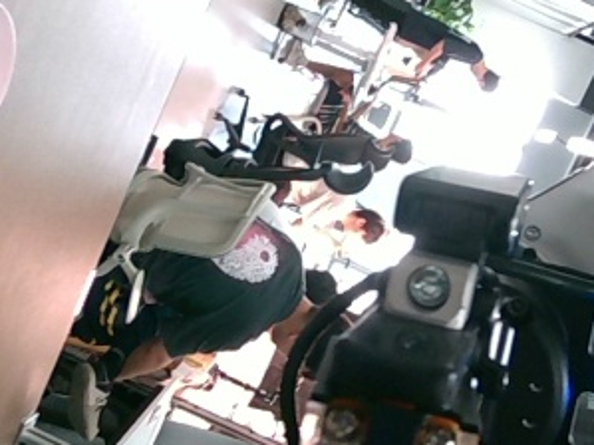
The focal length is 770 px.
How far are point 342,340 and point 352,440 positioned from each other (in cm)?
2.1

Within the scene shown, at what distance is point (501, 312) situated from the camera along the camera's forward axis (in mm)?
274

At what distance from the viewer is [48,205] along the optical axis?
3.809 feet

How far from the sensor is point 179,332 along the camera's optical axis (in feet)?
8.83

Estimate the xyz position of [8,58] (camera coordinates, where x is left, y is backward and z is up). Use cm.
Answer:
(29.9, -82.5, 17.2)

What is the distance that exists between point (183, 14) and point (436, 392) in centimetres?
125.4

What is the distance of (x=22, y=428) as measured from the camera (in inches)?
60.59

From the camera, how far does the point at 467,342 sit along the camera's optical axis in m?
0.17

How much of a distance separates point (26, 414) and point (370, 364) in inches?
59.64

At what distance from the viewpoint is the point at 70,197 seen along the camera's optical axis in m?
1.23

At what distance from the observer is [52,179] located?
3.692ft

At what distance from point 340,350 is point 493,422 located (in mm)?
136

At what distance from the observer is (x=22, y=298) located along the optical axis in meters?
1.23

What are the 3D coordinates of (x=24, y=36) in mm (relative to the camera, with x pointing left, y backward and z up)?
(299, -871, 206)

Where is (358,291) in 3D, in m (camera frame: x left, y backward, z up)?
(-0.020, -0.242, -0.021)

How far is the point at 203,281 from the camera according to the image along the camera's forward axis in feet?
8.55

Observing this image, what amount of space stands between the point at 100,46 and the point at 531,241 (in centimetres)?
87.9
